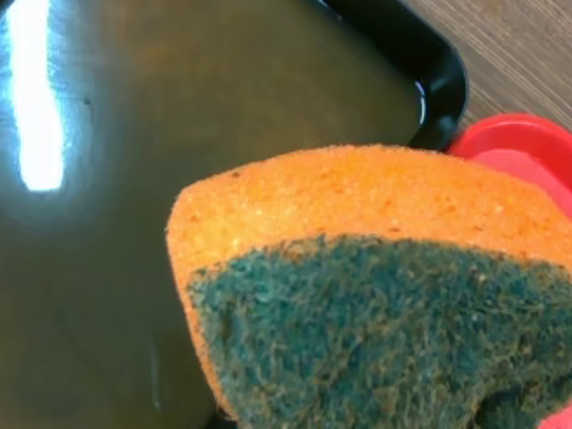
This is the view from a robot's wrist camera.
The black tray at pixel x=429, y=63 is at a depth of 0.247 meters.
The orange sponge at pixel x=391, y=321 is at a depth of 0.065 meters.
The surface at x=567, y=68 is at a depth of 0.287 meters.
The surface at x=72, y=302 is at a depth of 0.241 meters.
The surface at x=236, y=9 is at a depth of 0.261 meters.
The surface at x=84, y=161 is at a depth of 0.247 meters.
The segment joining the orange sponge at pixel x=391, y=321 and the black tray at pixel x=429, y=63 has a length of 0.205 meters.
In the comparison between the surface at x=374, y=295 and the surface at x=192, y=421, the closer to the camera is the surface at x=374, y=295.
